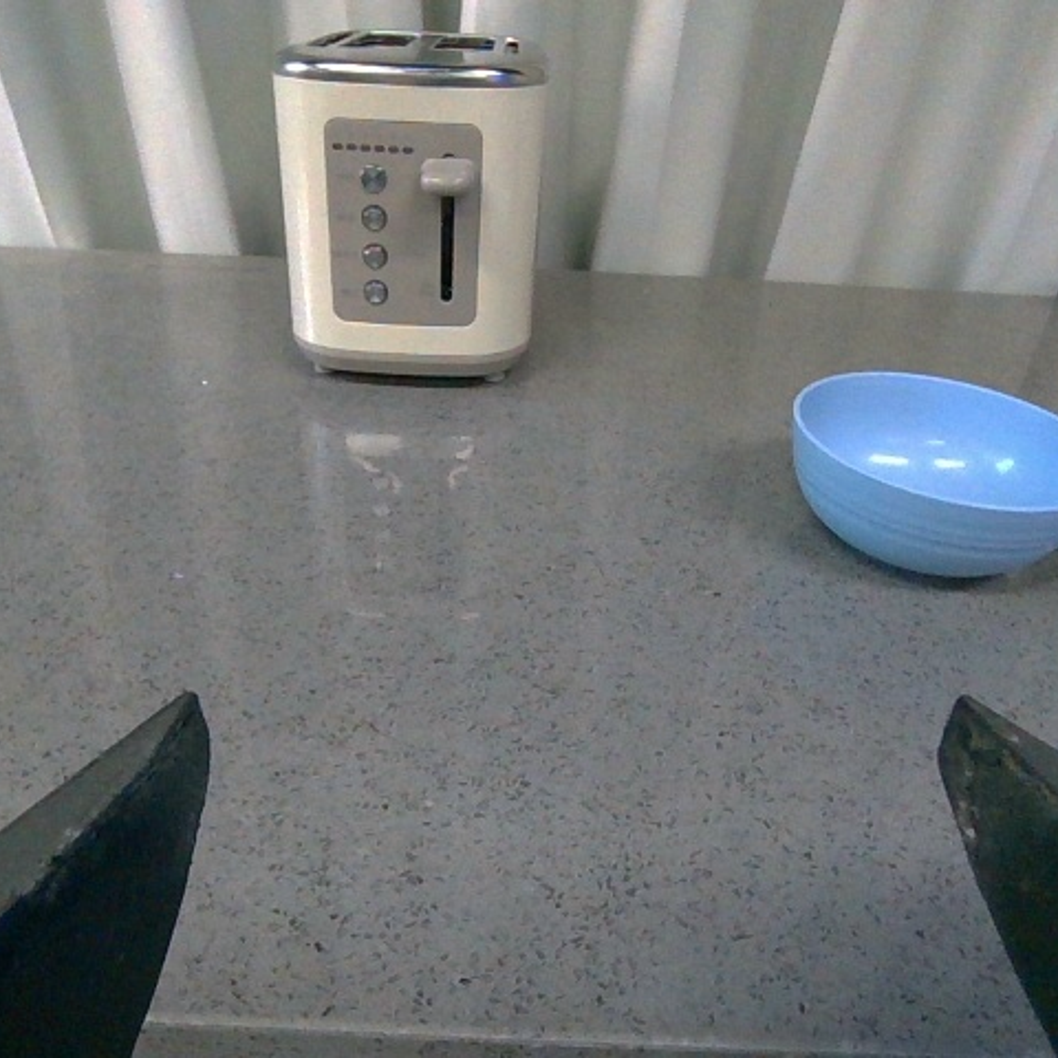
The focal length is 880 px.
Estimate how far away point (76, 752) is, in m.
0.284
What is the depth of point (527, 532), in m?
0.410
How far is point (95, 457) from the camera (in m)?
0.462
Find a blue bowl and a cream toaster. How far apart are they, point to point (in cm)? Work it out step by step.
Blue bowl: pixel (942, 474), depth ≈ 43.3 cm
Cream toaster: pixel (408, 131), depth ≈ 45.5 cm
Difference in the image plane ≈ 32.1 cm
Depth difference = 45.5 - 43.3 = 2.2 cm
Straight-line distance = √(difference in the image plane² + depth difference²) = √(32.1² + 2.2²) = 32.2 cm
